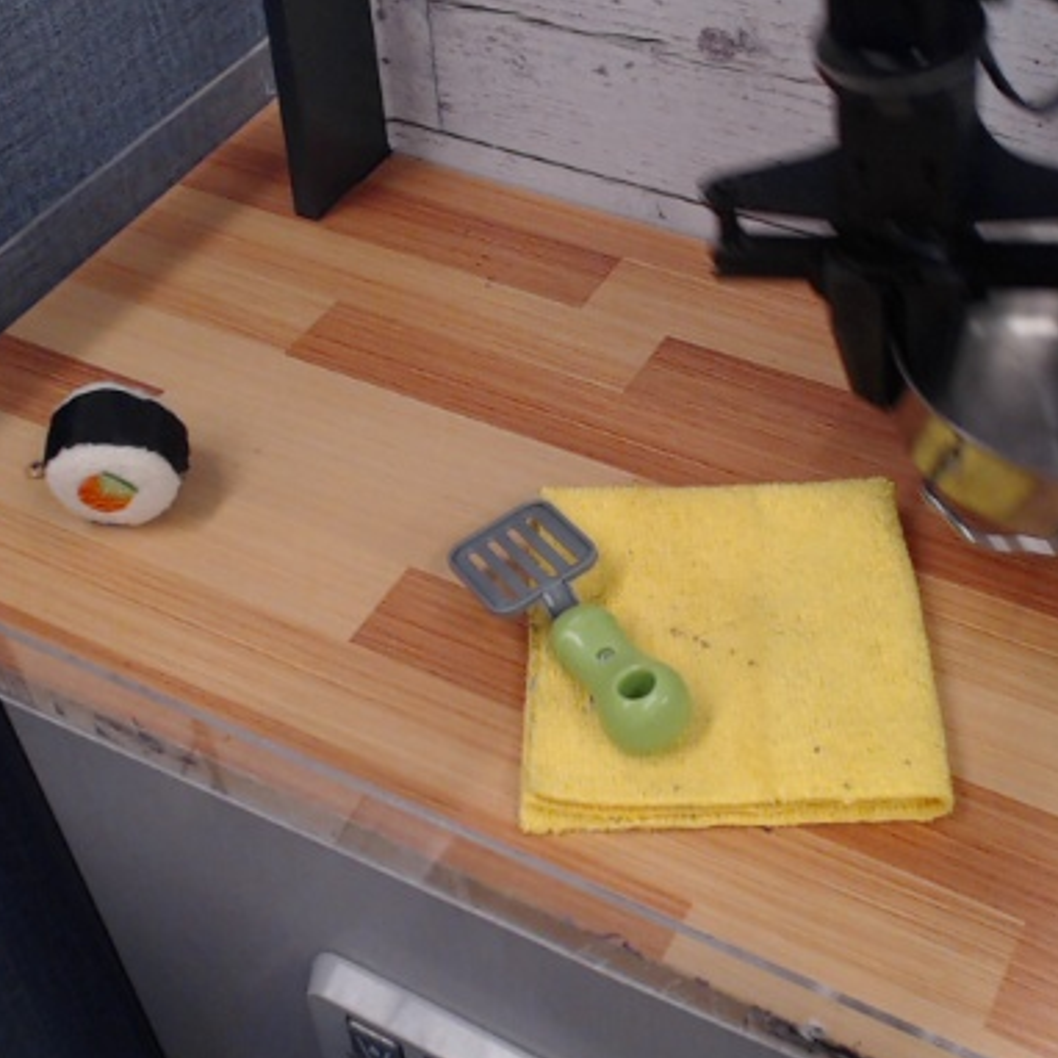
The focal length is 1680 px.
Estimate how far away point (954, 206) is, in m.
0.406
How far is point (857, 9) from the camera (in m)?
0.373
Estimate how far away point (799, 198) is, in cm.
42.3
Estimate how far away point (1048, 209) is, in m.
0.405
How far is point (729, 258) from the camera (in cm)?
44.2
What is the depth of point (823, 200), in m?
0.421
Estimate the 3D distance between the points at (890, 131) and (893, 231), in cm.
2.8
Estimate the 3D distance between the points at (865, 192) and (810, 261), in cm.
3.3
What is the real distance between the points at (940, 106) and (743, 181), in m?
0.063
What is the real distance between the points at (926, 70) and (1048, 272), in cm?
7.3
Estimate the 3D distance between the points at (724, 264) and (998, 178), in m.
0.074
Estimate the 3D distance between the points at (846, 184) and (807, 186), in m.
0.019
